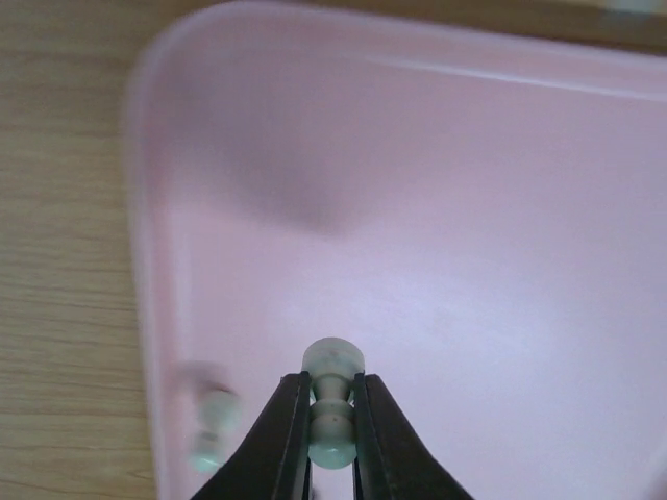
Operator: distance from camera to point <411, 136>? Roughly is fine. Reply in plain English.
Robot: Its depth is about 117 mm.
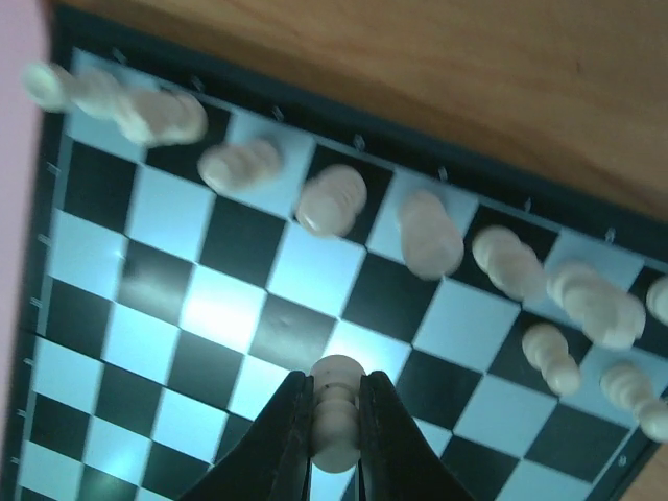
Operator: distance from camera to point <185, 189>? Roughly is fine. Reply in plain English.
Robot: Its depth is about 161 mm.
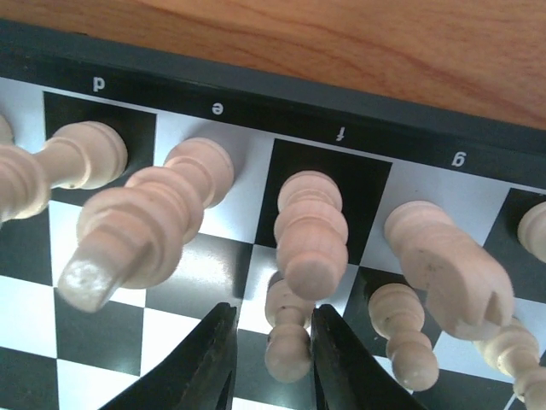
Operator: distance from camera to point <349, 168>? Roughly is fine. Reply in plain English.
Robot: Its depth is about 89 mm.
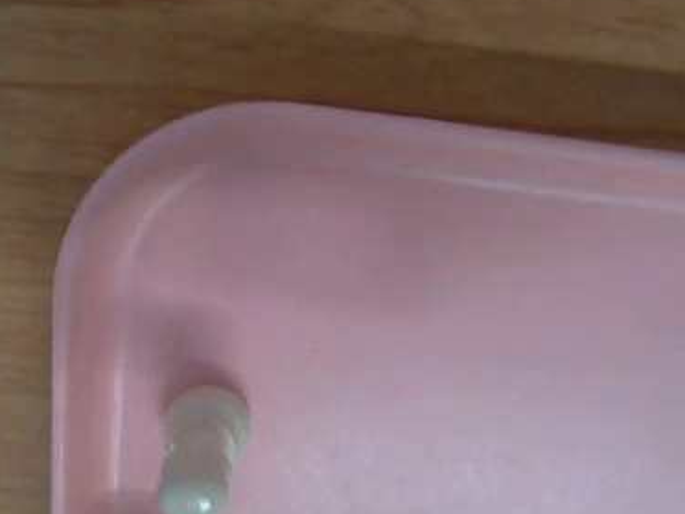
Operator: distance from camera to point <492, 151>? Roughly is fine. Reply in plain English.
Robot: Its depth is about 112 mm.
